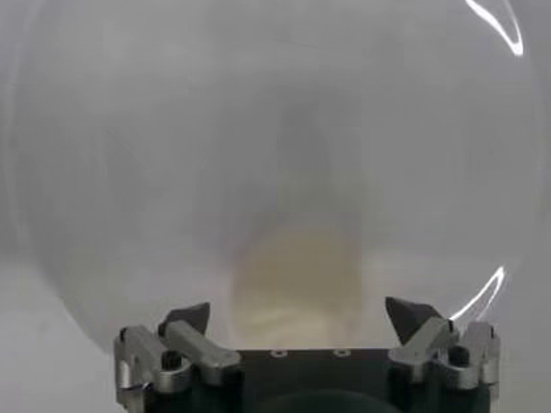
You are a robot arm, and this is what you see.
> depth of the spot at [98, 319]
0.239 m
> Does the spot at [288, 146] lie farther from the camera than the spot at [28, 172]?
yes
> So how far away from us is the spot at [102, 272] in this picture?
0.242 m
> Camera-to-spot at [311, 282] range?
0.272 m
> Where along the depth axis is the spot at [326, 46], counting from the camera?
0.260 m
